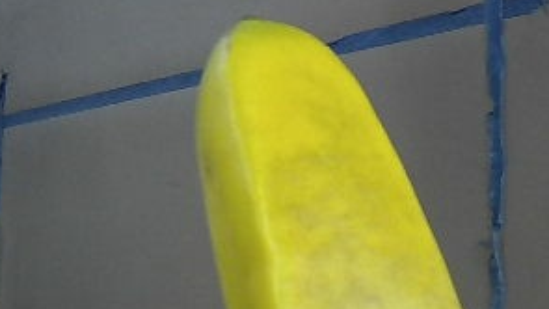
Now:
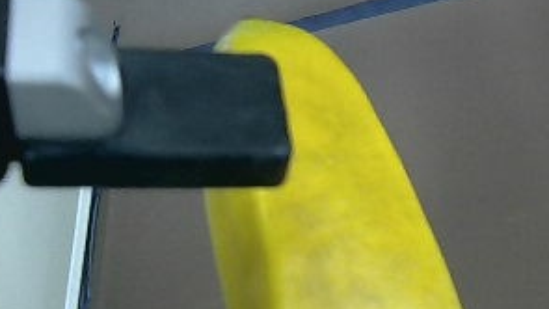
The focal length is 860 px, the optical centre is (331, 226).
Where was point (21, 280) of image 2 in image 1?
out of view
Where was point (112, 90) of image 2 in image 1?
moved
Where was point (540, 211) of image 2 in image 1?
hidden
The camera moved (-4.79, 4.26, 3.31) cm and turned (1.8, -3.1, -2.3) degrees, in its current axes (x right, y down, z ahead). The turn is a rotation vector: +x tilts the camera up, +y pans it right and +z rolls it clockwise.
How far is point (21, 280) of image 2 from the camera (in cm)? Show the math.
In image 1: out of view, so can't triangulate
Estimated depth ≈ 65.1 cm
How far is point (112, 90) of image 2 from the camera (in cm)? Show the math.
In image 1: it moved, so can't triangulate
Estimated depth ≈ 13.1 cm
